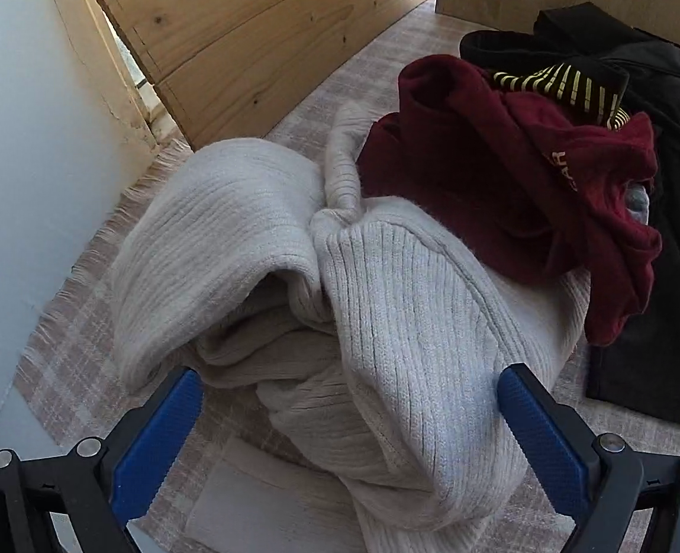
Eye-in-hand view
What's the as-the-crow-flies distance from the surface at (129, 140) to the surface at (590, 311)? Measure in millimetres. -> 310mm
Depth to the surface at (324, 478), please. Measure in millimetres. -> 158mm
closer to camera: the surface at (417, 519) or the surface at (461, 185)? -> The surface at (417, 519)
